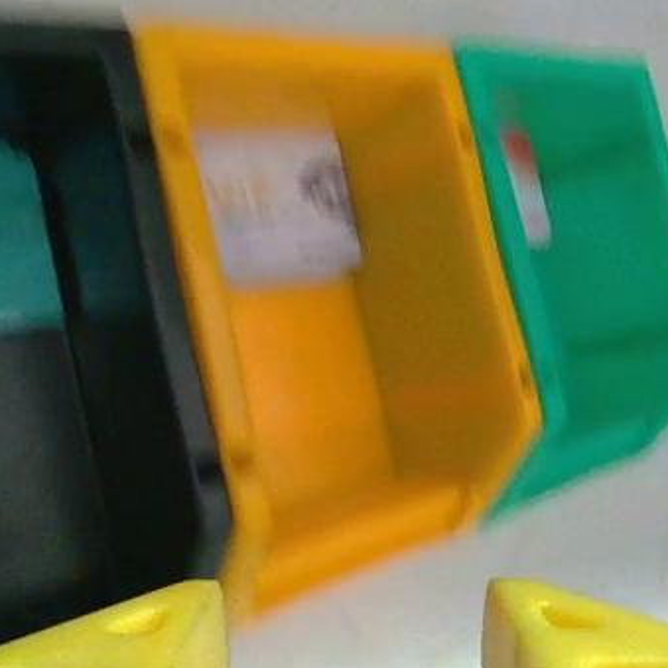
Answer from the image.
Operator: Measure the sideways offset of the greyish card at (278, 203) from the jaws. Answer in meters. Leave out the unit. Use signs: + is right.
Robot: -0.027
Operator: Project the fingertip-to-greyish card at (278, 203) vector onto the approach axis: how long is it? Answer in meters. Leave out the unit.
Robot: 0.220
